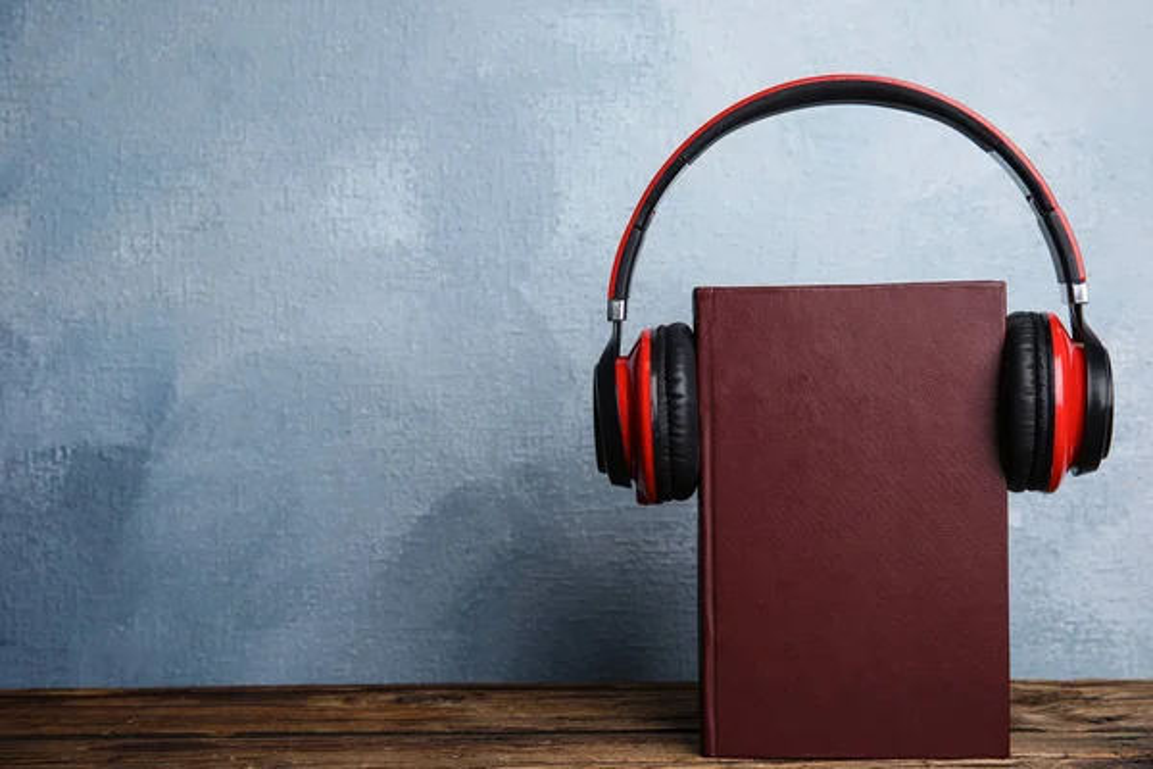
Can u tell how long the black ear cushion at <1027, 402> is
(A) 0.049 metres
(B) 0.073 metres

B

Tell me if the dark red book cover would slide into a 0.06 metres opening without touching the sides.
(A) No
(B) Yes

A

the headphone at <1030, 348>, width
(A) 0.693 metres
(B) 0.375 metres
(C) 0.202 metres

C

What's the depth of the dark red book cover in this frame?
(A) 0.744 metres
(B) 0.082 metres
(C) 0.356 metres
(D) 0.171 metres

A

